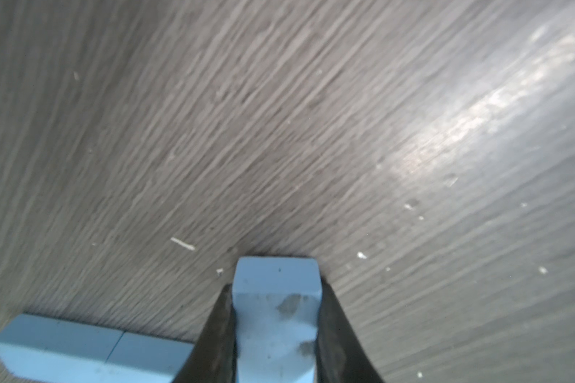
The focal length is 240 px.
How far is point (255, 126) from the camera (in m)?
0.070
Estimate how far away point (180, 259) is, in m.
0.096
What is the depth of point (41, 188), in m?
0.090
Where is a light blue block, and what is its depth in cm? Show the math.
Location: (277, 284)
Edges: (237, 322), (317, 322)
Span in the image = 317 - 237 = 80 px
Actual span ≈ 2.6 cm
Distance from the camera = focal length · actual span / span in the image = 240 · 2.6 / 80 = 7.8 cm
